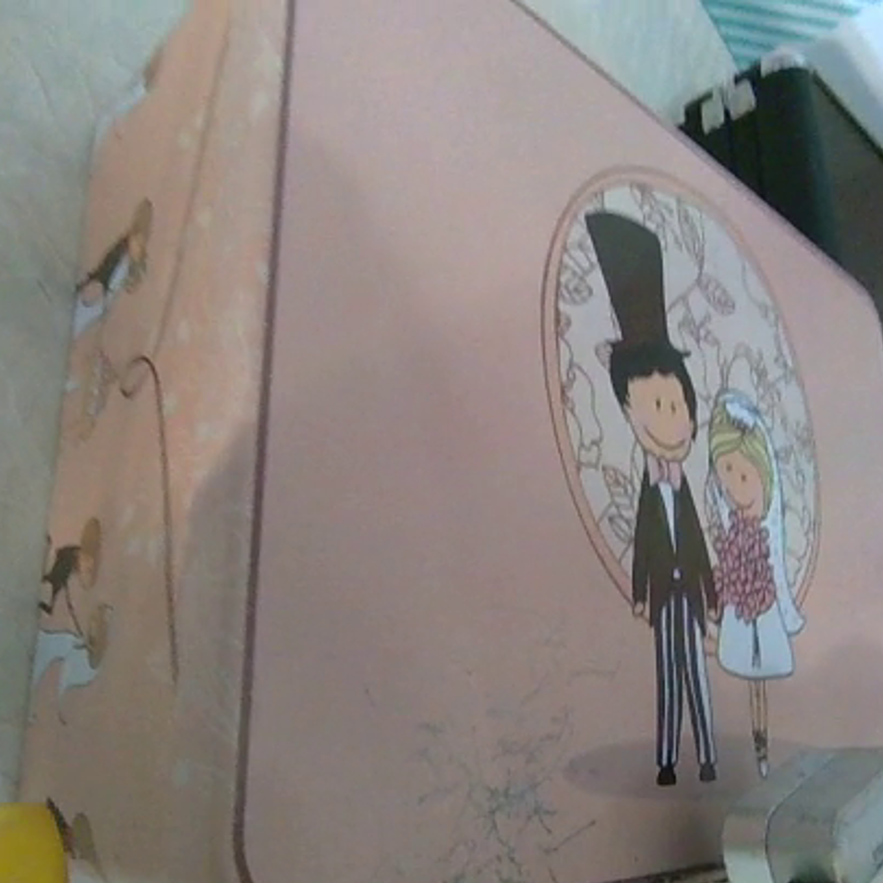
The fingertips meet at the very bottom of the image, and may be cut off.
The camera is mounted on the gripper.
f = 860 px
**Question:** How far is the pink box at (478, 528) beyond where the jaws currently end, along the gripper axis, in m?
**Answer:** 0.058

